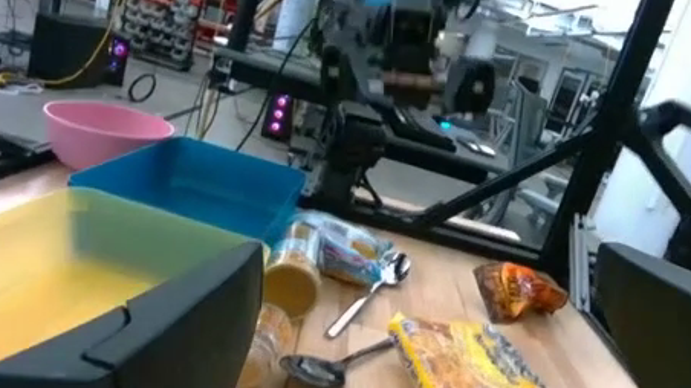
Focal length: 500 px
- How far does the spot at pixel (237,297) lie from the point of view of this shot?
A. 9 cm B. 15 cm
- A. 9 cm
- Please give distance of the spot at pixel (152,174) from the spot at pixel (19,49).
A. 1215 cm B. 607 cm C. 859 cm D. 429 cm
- D. 429 cm
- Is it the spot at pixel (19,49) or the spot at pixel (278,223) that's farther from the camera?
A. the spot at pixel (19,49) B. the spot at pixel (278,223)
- A. the spot at pixel (19,49)
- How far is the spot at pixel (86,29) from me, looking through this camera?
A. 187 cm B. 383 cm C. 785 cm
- B. 383 cm
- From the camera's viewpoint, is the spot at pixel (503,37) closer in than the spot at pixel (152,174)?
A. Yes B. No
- B. No
